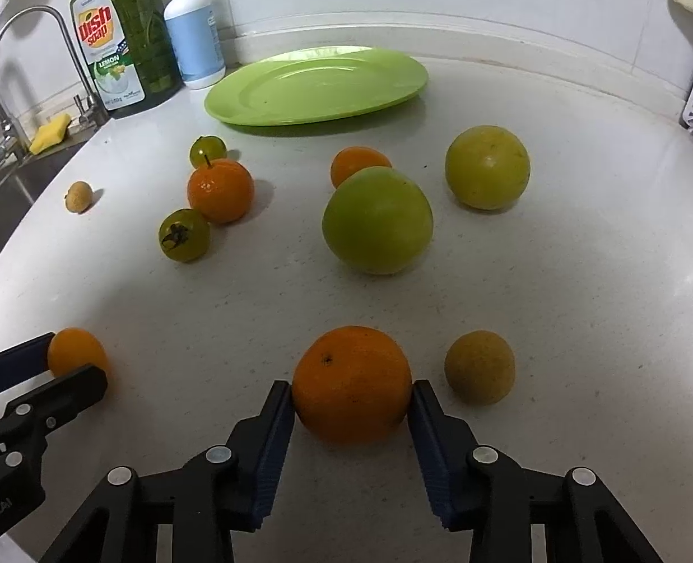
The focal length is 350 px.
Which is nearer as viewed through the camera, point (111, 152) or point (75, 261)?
point (75, 261)

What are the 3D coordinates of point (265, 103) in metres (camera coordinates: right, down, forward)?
(-0.078, -0.172, 0.296)

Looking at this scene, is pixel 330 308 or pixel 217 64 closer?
pixel 330 308

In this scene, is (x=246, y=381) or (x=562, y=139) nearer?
(x=246, y=381)

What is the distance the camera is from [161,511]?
0.059 meters

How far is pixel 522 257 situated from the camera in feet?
0.564

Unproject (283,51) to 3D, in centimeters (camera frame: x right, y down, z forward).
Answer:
(-8.8, -31.9, 39.6)

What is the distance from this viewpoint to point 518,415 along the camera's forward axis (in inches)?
4.84

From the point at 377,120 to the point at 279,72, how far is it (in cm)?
17.1

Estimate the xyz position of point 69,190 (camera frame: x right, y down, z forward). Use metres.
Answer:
(-0.242, -0.083, 0.222)

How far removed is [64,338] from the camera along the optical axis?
12.4 centimetres

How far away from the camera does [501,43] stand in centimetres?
34.3

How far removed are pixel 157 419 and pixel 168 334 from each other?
45 millimetres

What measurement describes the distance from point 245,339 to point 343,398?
2.80 inches

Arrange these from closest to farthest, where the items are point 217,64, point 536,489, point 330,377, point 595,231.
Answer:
point 536,489
point 330,377
point 595,231
point 217,64

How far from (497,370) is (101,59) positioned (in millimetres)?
512

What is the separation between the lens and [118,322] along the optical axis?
16.5cm

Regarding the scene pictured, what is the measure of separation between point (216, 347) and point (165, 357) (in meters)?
0.029

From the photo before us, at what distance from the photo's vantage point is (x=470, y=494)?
0.065 m

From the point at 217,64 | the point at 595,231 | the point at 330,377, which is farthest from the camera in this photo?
the point at 217,64

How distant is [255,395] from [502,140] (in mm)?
177

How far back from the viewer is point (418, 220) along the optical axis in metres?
0.141

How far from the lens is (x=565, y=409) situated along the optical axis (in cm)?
12.1
